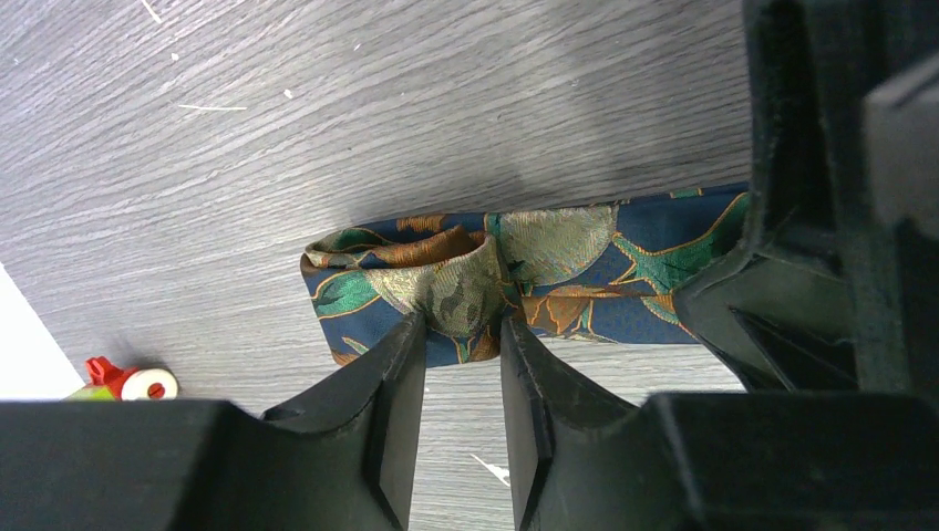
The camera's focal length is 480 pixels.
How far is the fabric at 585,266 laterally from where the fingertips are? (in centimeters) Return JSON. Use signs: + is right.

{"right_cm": 3.9}

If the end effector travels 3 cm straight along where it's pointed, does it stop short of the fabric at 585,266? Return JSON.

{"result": false}

